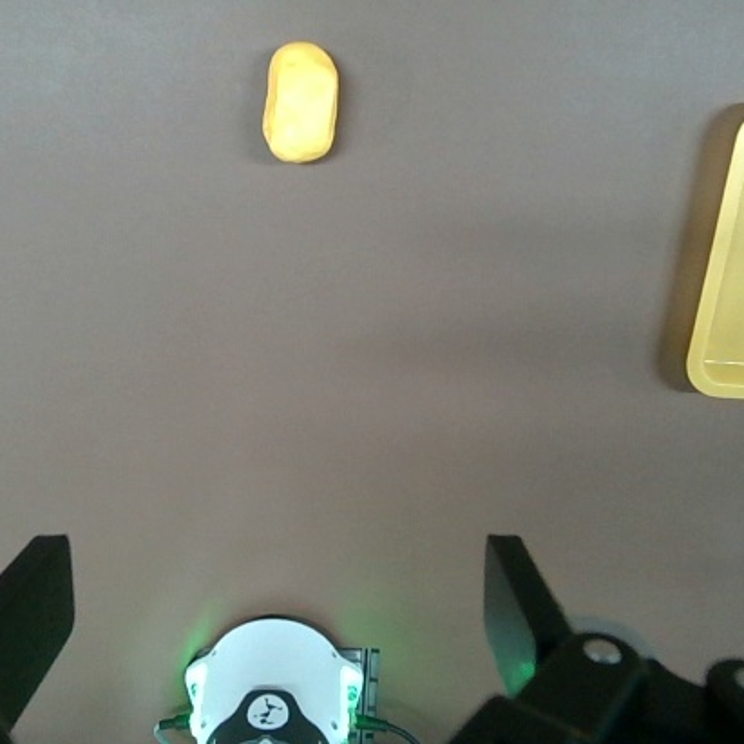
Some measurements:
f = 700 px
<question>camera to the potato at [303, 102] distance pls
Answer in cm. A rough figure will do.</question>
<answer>Depth: 54 cm.</answer>
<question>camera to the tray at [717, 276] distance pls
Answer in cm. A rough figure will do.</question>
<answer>Depth: 61 cm.</answer>
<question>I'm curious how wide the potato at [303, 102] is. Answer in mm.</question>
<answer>Just about 58 mm.</answer>
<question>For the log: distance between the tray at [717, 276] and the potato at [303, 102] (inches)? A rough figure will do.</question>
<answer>approx 15 in</answer>
